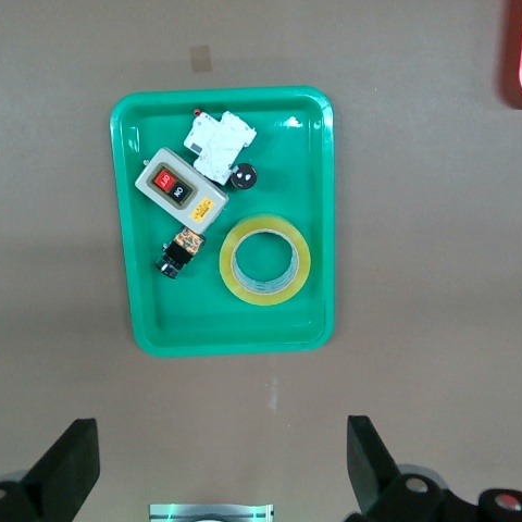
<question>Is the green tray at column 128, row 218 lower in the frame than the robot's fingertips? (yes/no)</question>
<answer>No</answer>
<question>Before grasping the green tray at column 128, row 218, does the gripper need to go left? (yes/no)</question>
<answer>Yes</answer>
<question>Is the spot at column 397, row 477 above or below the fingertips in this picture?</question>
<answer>Below</answer>
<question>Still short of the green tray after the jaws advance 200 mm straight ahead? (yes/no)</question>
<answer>Yes</answer>
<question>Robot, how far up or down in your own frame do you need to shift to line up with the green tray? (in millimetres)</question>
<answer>Up by 89 mm</answer>
